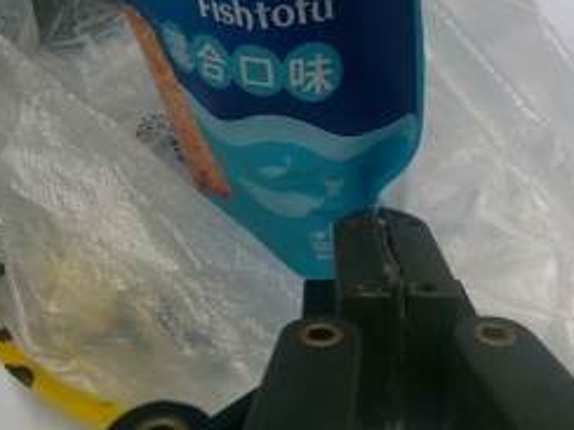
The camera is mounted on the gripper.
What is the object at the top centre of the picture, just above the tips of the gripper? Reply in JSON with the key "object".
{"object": "blue snack packet"}

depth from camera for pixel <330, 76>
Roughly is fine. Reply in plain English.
Approximately 0.13 metres.

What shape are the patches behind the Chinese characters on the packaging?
They are round, like overlapping circles.

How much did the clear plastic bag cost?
I can't tell what the clear plastic bag cost from the photo.

